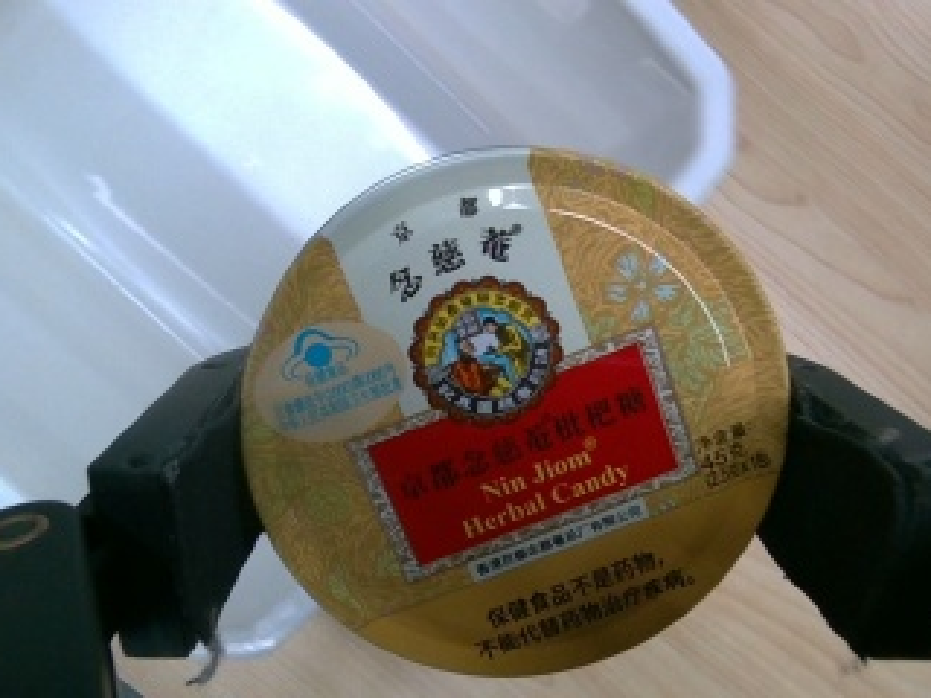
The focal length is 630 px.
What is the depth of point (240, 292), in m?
0.258
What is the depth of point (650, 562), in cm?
8.2
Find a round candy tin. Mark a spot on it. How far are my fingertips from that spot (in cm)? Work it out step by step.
Where the fingertips would meet: at (499, 385), depth ≈ 11.2 cm
Round candy tin: at (516, 379), depth ≈ 7.6 cm
Forward = object depth − fingertip depth = 7.6 − 11.2 = -3.6 cm
Right of the fingertips ≈ -0.1 cm
Down from the fingertips ≈ -0.3 cm
Distance = √(forward² + right² + down²) = √((-3.6)² + (-0.1)² + (-0.3)²) = 3.6 cm
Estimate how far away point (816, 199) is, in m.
0.263
